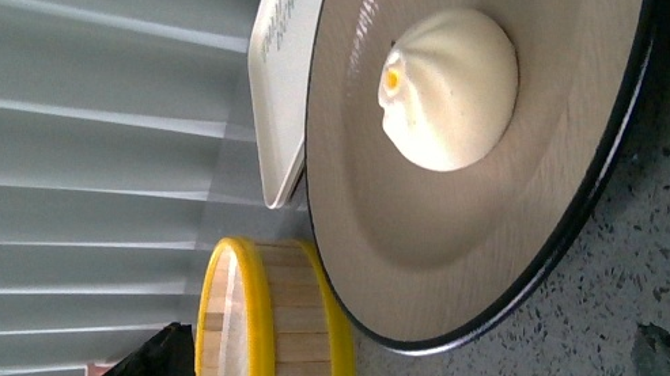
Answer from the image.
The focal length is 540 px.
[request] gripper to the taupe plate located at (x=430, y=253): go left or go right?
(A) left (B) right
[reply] B
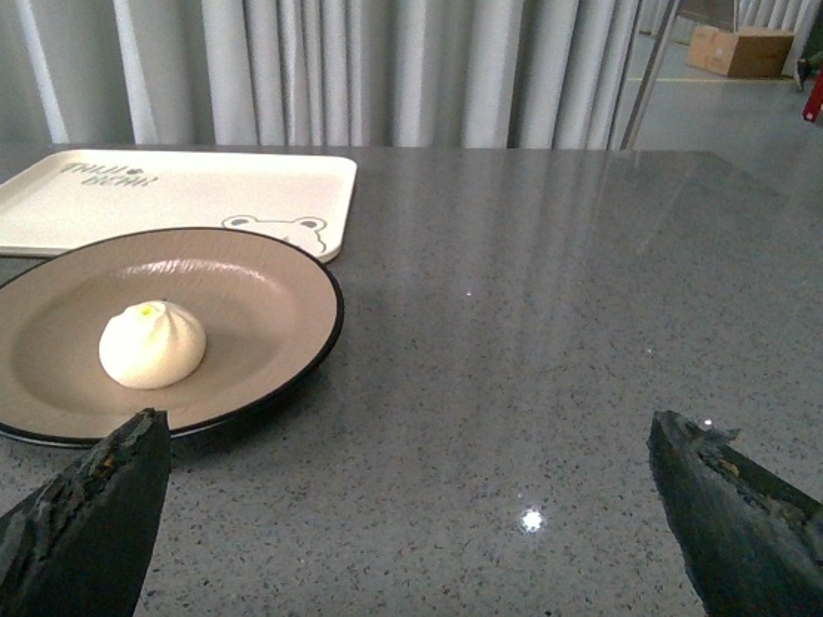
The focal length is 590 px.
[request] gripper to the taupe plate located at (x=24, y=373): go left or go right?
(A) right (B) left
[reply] B
